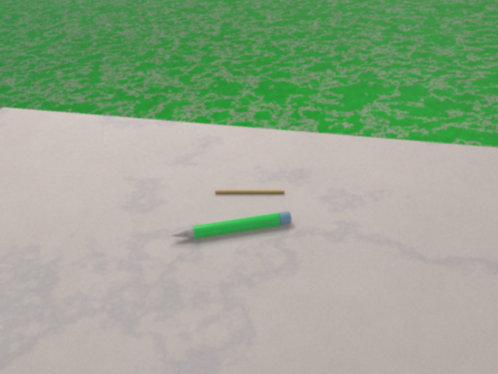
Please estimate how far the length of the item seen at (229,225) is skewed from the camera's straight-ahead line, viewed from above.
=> 85 deg
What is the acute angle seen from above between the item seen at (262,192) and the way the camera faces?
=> 79 deg
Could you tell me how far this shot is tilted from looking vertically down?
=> 59 deg
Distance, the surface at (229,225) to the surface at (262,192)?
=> 6.0 centimeters
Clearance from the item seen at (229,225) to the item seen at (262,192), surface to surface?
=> 3.7 centimeters
